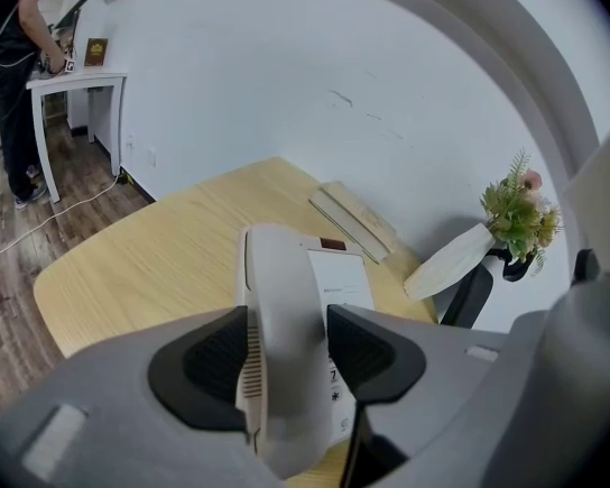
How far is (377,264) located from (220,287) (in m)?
0.33

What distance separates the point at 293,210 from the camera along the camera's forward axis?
0.35 m

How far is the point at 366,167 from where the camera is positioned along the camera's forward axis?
1.539 ft

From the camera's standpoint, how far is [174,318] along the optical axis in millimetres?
132

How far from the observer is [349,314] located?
84 mm

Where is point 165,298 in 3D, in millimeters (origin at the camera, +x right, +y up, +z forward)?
(-138, -60, 136)

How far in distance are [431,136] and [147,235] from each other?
0.66m

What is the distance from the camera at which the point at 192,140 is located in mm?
558

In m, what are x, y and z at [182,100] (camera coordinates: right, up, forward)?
(-0.514, 0.605, 0.457)

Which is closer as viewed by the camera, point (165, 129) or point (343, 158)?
point (343, 158)

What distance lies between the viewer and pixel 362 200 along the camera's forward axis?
20.63 inches

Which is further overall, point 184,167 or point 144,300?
point 184,167

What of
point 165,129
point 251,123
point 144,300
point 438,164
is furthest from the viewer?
point 165,129

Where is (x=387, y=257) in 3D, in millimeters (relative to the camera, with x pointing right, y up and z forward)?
(215, -37, 426)

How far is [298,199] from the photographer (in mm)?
393

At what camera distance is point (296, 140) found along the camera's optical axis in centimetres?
47.5

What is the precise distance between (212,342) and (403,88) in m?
0.61

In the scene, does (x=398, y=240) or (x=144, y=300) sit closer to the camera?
(x=144, y=300)

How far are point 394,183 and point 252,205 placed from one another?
426 mm

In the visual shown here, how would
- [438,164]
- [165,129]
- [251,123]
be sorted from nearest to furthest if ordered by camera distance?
[438,164], [251,123], [165,129]

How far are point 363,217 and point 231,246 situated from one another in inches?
11.96

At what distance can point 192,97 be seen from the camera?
17.52 inches

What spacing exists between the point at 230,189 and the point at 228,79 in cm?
49.4
